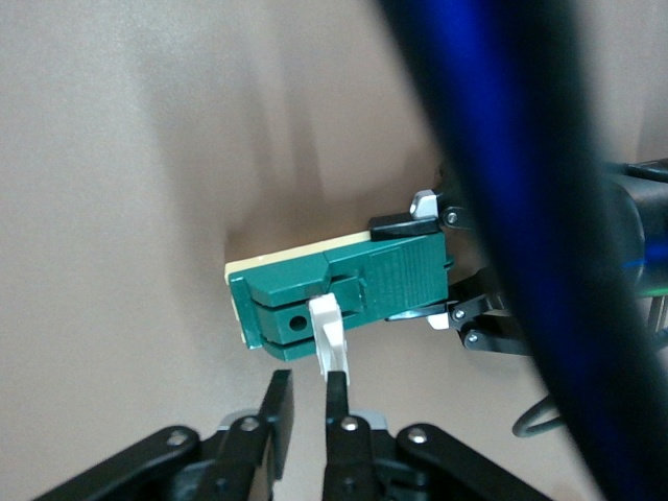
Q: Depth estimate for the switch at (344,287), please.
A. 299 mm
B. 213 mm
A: B. 213 mm
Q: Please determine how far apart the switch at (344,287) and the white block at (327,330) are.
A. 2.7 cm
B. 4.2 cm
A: B. 4.2 cm
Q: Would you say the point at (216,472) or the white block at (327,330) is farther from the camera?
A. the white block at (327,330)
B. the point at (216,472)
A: A. the white block at (327,330)
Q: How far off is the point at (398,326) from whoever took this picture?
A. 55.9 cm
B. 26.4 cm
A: B. 26.4 cm
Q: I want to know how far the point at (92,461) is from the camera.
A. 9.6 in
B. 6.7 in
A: A. 9.6 in
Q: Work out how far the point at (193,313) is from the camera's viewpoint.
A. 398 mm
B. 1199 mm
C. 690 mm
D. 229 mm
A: D. 229 mm
